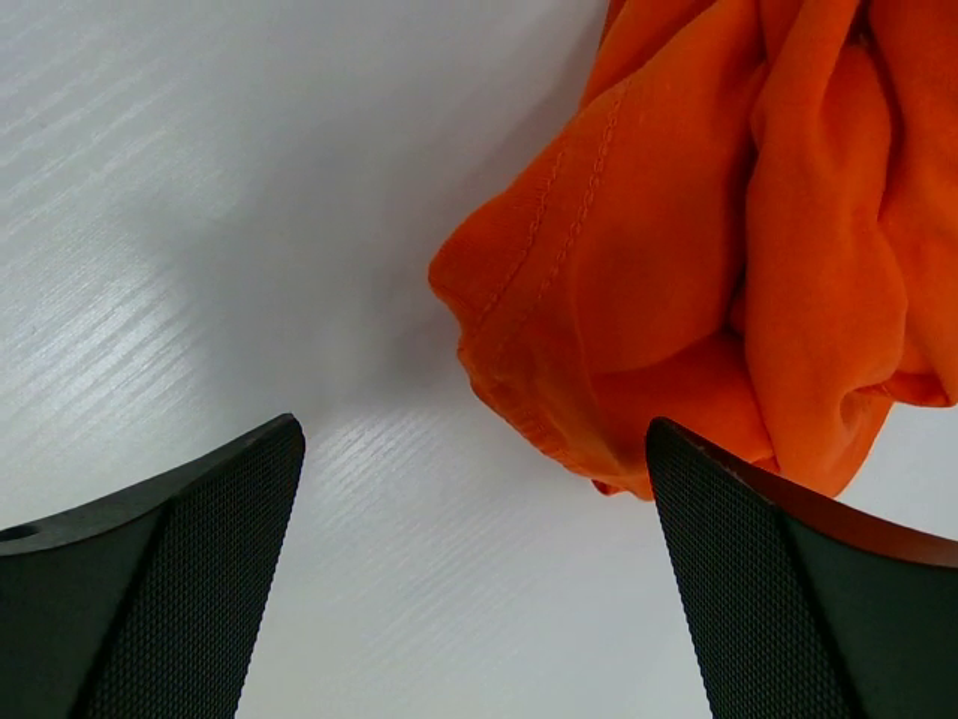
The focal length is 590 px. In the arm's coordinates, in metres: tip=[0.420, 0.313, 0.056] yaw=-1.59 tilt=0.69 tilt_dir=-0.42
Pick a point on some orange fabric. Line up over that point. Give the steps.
Orange fabric: pixel (723, 255)
Where the gripper would land: (436, 389)
Error right in the picture ~ 0.060 m
Error up in the picture ~ 0.044 m
Picture right, in the arm's axes = (cos(yaw), sin(yaw)) = (cos(-1.59), sin(-1.59)) = (-0.019, -1.000)
Picture up, in the arm's axes = (-sin(yaw), cos(yaw)) = (1.000, -0.019)
Move = error right * picture right + error up * picture up = 0.060 * (-0.019, -1.000) + 0.044 * (1.000, -0.019) = (0.043, -0.061) m
Target = tip + move = (0.420, 0.313) + (0.043, -0.061) = (0.463, 0.252) m
Distance to move = sqrt(0.043**2 + (-0.061)**2) = 0.075 m
Lined up to begin with (within 0.02 m)? 0.075 >= 0.02, so no
